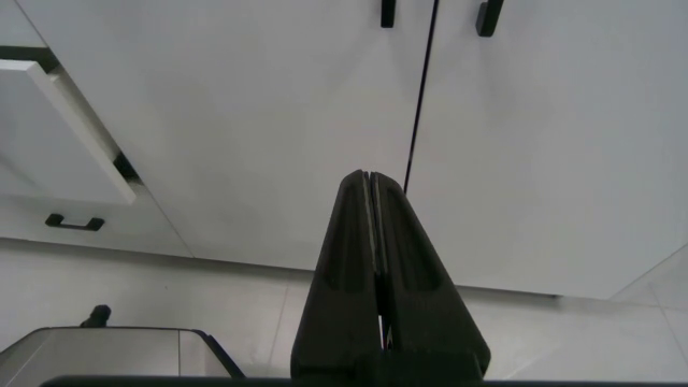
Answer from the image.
> Check: the point at x=10, y=34 nearer than 70 centimetres to camera? Return JSON.
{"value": true}
> Find out if the point at x=119, y=165 is farther than 31 centimetres from the camera
Return JSON.
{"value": true}
> Is it the point at x=183, y=196 or the point at x=135, y=92 that's closer to the camera? Return JSON.
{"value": "point at x=135, y=92"}
> camera to the point at x=454, y=61 longer than camera to the point at x=30, y=212? Return JSON.
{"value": false}
